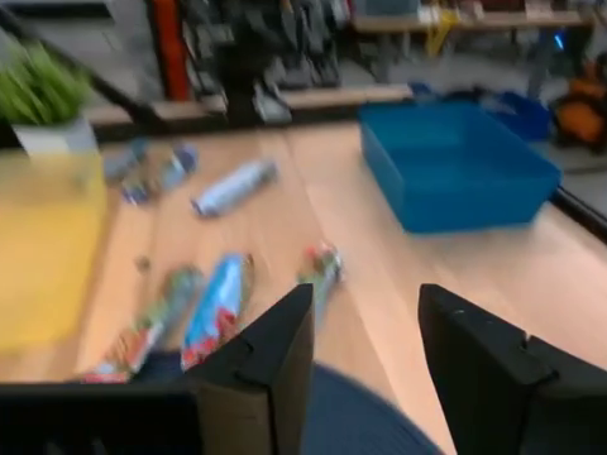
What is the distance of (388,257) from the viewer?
44.1 centimetres

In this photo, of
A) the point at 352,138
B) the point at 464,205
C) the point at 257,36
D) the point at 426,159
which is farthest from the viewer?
the point at 352,138

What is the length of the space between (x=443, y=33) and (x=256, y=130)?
1.866 meters

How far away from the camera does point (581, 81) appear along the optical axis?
233.6cm

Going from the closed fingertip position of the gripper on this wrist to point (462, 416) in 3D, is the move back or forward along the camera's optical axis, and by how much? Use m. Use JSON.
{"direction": "back", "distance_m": 0.029}

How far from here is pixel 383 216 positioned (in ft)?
1.660

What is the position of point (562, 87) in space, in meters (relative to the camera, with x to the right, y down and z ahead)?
(2.033, -1.098, 3.103)

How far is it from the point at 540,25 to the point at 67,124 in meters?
2.662

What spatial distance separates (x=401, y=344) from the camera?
0.347m

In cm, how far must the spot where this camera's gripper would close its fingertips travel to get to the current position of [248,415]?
6.5

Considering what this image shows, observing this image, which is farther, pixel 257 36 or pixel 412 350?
pixel 257 36

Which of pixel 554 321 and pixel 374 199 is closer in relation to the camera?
pixel 554 321

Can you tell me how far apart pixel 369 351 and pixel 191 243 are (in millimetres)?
242

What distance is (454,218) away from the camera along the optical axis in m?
0.461

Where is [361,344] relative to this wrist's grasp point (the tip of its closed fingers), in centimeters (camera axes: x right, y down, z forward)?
(3.3, 8.1, 24.1)

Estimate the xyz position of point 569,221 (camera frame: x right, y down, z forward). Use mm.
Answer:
(324, -7, 480)

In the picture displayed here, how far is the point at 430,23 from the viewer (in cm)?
213.2

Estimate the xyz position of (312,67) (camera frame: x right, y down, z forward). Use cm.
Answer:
(5.2, -83.1, 214.1)

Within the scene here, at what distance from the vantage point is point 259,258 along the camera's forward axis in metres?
0.450

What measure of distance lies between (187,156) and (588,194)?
7.099 feet

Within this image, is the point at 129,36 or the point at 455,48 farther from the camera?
the point at 455,48

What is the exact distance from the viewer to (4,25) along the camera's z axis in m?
0.583

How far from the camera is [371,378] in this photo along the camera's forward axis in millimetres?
320

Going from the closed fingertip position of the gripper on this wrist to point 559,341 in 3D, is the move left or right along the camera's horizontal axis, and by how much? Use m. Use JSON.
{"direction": "right", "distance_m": 0.203}

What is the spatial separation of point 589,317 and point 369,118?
0.405 m

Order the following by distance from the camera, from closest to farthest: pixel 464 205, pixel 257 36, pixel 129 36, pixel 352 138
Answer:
pixel 464 205
pixel 257 36
pixel 352 138
pixel 129 36

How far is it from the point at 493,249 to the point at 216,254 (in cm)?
30.6
